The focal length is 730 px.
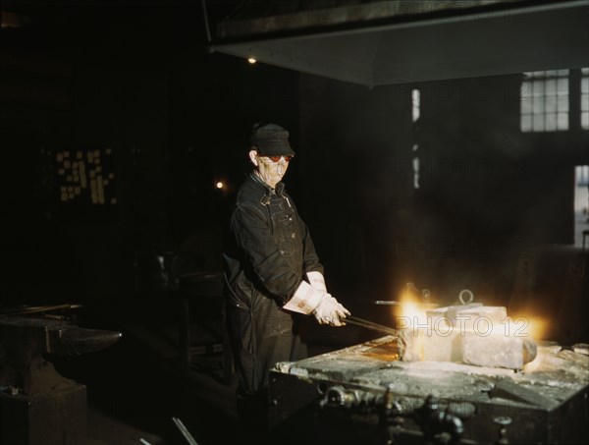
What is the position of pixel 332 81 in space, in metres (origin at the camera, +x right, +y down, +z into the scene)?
(0.81, -3.04, 15.81)

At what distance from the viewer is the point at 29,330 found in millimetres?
5062

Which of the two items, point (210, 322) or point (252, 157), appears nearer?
point (252, 157)

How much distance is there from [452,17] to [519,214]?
22314mm

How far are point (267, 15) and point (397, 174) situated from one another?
16498mm

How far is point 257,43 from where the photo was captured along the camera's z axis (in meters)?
4.43

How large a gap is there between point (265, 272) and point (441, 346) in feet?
3.96

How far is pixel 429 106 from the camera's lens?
23016mm

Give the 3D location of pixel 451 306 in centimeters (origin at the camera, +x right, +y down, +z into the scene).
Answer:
(92, 49, 430)

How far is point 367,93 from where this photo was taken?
56.4 ft

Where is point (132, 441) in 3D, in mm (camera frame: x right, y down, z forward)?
(-1277, 1720, 5773)

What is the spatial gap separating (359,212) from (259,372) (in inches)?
528

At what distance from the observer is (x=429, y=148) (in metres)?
22.8

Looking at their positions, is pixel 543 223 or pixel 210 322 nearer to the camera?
pixel 210 322

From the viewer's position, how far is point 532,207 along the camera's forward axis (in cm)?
2562

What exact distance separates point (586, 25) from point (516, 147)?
68.4 feet

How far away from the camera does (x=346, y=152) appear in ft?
58.4

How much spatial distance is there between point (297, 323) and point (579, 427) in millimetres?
2149

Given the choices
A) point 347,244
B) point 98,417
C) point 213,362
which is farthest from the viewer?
point 347,244

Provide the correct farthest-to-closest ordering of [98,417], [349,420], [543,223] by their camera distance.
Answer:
[543,223]
[98,417]
[349,420]

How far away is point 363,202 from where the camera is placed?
18.6 metres

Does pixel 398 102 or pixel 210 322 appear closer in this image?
pixel 210 322

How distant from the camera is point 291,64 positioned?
523cm
